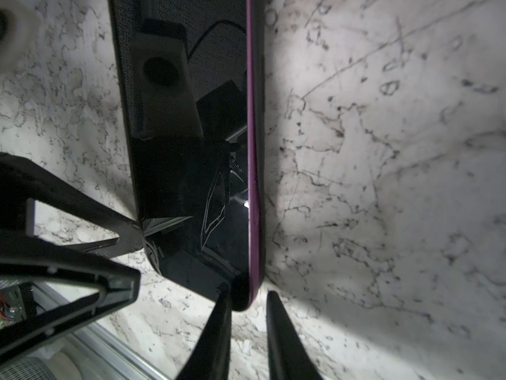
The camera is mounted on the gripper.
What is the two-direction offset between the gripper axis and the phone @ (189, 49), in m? Left by 0.023 metres, then up by 0.094 metres.
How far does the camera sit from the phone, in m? ~0.086 metres.
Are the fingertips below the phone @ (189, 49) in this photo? Yes.
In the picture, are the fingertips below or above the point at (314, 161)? Below.
